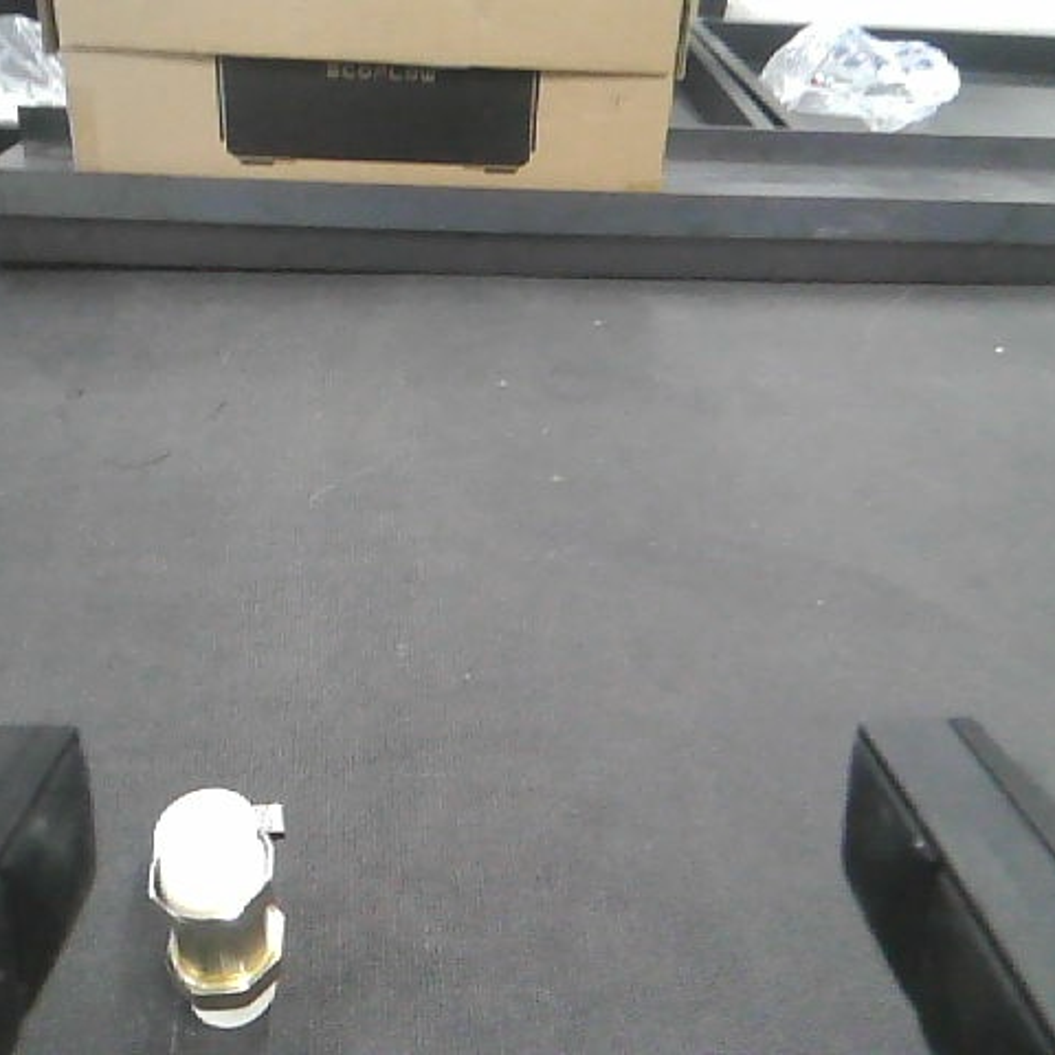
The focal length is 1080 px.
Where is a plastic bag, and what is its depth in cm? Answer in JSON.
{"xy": [838, 71], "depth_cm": 165.5}
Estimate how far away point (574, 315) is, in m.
0.873
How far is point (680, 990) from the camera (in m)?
0.417
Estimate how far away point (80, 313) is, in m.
0.827
